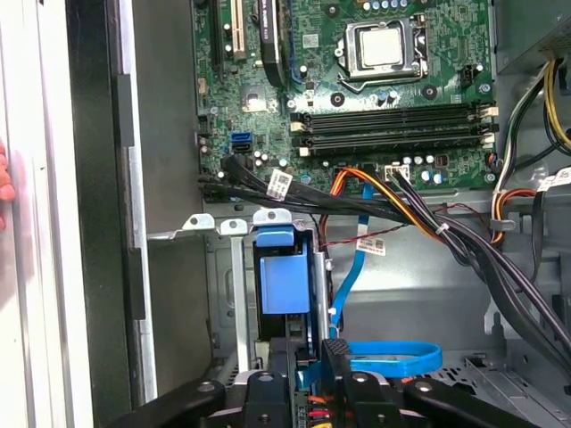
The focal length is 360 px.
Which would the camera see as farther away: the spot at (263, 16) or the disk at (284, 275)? The spot at (263, 16), by depth.
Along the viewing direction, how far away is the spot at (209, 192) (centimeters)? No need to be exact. Depth: 30 centimeters.
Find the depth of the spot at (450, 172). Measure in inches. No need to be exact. Roughly 11 inches.
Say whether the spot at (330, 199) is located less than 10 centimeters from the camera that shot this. No
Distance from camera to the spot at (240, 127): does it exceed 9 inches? Yes
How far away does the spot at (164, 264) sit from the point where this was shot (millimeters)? Depth: 223 millimeters.
